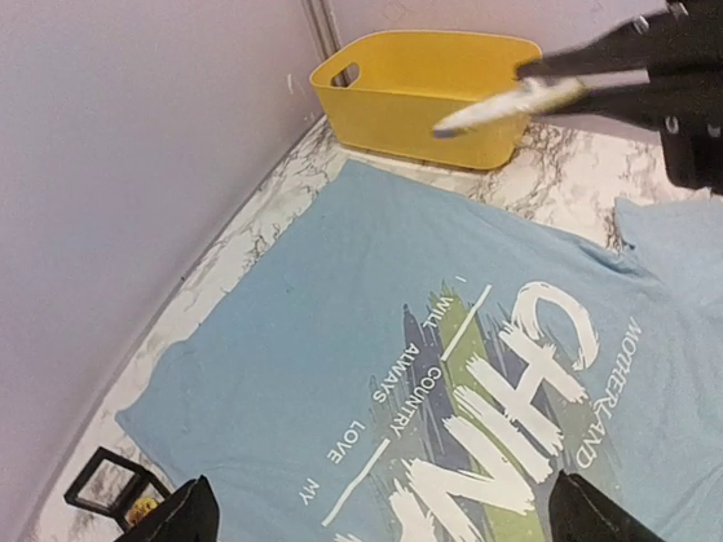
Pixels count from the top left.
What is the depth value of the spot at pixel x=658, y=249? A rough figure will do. 402 mm
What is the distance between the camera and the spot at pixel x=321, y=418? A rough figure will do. 390 mm
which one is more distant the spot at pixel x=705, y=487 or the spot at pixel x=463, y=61 The spot at pixel x=463, y=61
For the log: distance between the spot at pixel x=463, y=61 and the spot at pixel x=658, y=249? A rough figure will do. 414 mm
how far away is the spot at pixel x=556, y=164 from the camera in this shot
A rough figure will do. 529 mm
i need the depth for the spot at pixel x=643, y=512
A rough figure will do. 259 mm
